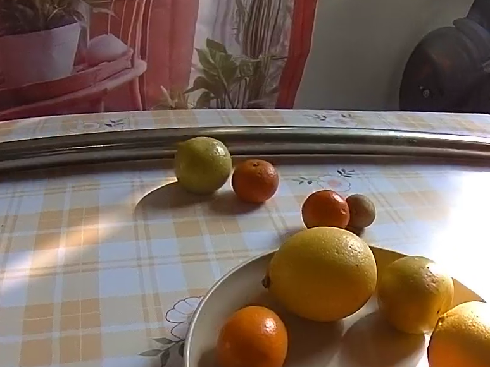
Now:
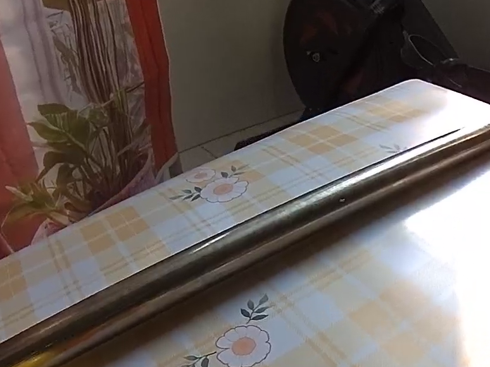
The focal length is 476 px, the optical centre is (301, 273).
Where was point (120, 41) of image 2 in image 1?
[281, 18]
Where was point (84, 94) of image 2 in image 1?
[241, 46]
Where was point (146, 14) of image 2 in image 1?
[306, 6]
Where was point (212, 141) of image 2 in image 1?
hidden
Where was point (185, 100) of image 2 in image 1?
[306, 90]
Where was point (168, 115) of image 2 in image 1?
[294, 92]
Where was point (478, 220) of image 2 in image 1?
out of view
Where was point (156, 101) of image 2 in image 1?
[290, 76]
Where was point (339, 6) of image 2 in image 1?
[458, 56]
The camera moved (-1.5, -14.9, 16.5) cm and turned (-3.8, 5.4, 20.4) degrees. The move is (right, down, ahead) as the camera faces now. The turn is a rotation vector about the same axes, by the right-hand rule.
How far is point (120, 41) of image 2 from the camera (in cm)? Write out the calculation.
In image 1: (281, 18)
Lens distortion: too large to triangulate
Estimated depth ~ 73.8 cm
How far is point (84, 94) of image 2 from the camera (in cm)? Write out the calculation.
In image 1: (241, 46)
Lens distortion: too large to triangulate
Estimated depth ~ 70.3 cm
